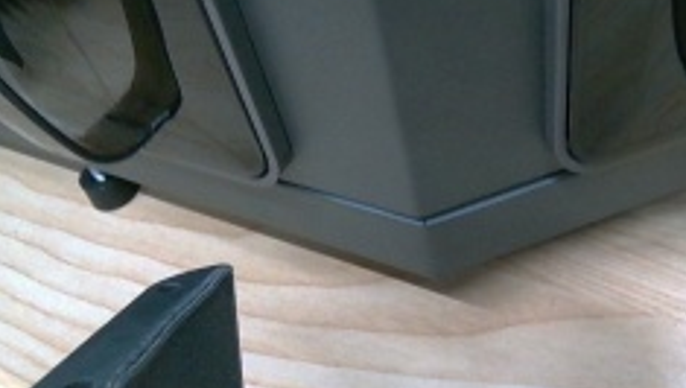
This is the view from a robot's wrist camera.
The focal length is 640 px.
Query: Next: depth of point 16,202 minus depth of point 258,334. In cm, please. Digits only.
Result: 6.2
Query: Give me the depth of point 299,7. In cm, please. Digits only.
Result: 10.9
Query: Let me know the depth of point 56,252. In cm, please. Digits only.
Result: 21.6
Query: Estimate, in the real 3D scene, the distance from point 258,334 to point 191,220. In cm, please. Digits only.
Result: 5.3
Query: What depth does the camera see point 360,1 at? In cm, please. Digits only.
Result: 10.0
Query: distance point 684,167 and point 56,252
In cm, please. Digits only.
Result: 18.9
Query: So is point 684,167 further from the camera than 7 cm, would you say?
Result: yes
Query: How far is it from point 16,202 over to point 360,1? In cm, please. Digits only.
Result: 18.3
